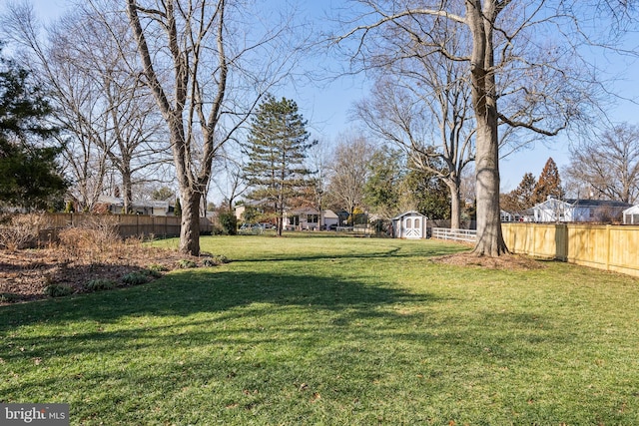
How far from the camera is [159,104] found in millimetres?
10305

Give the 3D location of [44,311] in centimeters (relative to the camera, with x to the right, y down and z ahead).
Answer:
(-392, 141, 512)

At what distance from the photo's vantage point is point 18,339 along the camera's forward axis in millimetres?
3959

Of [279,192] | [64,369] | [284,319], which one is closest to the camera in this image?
[64,369]

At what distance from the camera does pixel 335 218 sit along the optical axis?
56.9 metres

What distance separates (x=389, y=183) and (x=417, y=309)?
3217 centimetres

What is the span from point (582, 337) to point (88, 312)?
6.52m

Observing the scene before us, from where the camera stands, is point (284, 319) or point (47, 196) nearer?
point (284, 319)

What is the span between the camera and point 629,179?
3850cm

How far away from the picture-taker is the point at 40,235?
13414 mm

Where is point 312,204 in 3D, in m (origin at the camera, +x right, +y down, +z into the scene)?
(-0.73, -0.87, 35.00)

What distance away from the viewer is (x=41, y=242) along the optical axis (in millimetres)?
12891

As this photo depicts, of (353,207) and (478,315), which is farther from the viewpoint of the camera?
(353,207)

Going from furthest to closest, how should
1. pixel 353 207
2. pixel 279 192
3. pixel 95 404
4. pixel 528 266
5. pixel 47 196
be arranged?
pixel 353 207 → pixel 279 192 → pixel 528 266 → pixel 47 196 → pixel 95 404

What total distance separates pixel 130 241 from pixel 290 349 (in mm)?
10535

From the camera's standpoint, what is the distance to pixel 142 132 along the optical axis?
61.3ft

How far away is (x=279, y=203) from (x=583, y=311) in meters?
28.7

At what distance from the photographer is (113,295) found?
20.9 ft

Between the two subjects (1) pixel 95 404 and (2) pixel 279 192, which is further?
(2) pixel 279 192

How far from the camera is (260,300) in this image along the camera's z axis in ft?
19.8

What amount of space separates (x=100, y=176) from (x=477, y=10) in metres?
12.7

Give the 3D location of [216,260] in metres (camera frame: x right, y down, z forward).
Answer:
(-3.18, 1.48, 11.08)

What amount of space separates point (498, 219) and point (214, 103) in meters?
8.92
